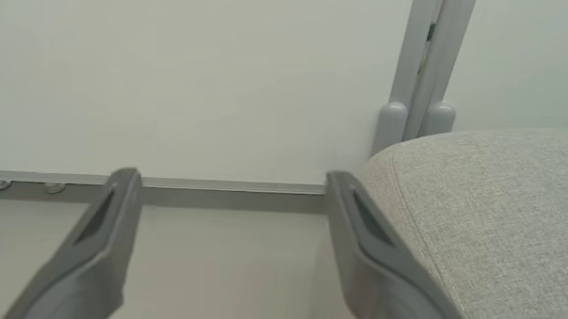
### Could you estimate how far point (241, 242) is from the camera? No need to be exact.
Approx. 31 inches

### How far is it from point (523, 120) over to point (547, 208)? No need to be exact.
Approx. 19 inches

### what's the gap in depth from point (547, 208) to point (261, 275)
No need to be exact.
Approx. 16 inches

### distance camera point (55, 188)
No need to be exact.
Approx. 33 inches

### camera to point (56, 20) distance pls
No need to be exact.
Approx. 24 inches

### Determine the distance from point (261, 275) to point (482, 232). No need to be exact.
Approx. 18 inches

